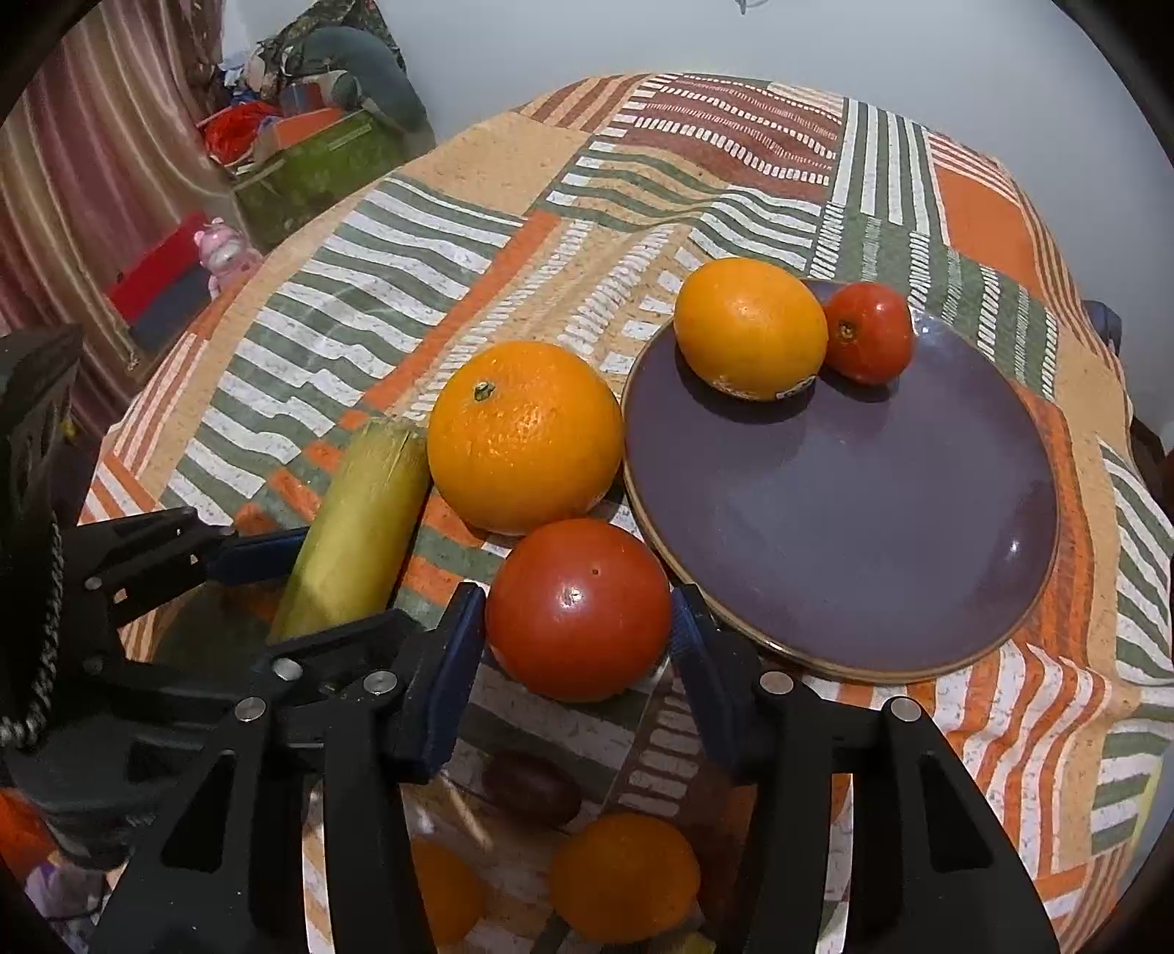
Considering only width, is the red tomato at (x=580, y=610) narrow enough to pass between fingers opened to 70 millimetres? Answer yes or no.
Yes
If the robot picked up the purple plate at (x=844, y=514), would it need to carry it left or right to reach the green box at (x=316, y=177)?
left
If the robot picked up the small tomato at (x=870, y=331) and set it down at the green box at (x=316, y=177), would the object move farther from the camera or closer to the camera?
farther
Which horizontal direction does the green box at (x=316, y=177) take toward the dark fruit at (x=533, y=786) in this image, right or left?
right
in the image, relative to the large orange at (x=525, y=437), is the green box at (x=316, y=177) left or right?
left
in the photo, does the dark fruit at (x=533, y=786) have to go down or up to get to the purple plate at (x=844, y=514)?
up
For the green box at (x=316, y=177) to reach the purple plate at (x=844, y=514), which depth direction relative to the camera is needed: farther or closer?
closer
